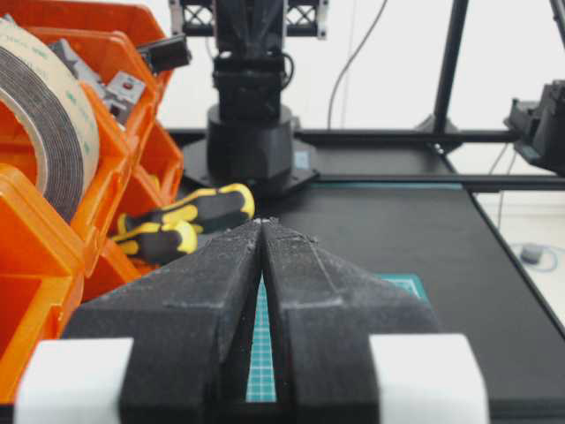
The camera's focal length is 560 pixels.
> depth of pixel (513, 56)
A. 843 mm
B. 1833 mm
B
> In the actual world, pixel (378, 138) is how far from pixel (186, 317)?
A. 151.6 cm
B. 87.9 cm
B
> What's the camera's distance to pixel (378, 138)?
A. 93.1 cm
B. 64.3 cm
A
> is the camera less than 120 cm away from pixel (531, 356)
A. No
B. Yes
B
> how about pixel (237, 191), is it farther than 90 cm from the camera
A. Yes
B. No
B
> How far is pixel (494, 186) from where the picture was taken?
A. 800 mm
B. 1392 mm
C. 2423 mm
A
